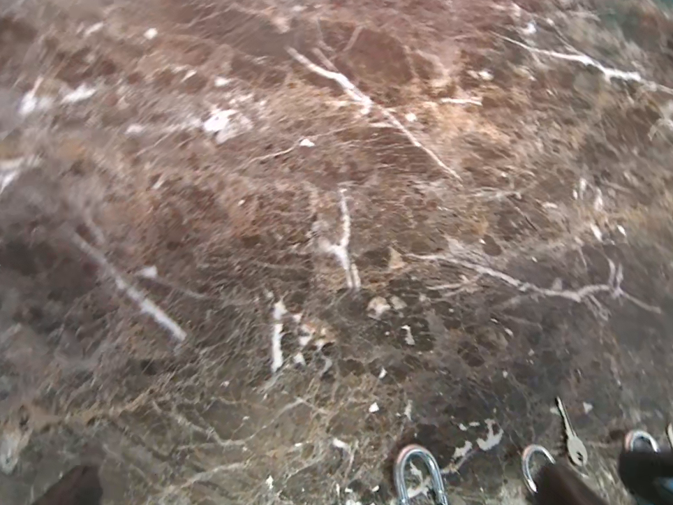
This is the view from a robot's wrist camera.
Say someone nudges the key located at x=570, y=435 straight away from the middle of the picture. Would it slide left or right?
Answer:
right
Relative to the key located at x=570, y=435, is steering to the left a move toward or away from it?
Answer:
away from
